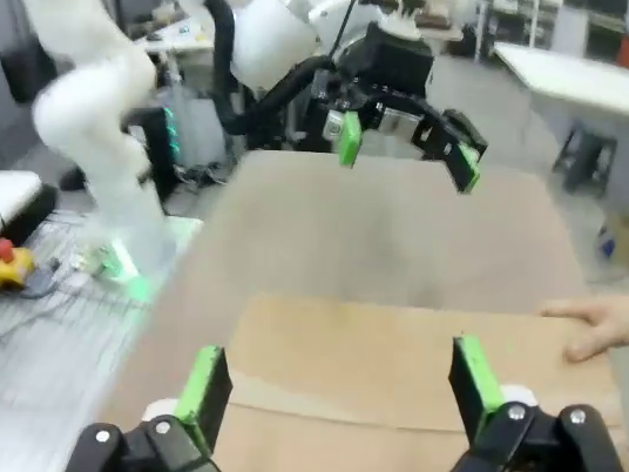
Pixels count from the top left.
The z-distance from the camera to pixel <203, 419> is 10.6 cm.
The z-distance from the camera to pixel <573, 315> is 33.6 cm.
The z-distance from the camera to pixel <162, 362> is 39.3 cm.
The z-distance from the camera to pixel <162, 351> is 40.3 cm.
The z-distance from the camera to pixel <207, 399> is 11.2 cm.
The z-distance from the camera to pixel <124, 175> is 51.2 cm.
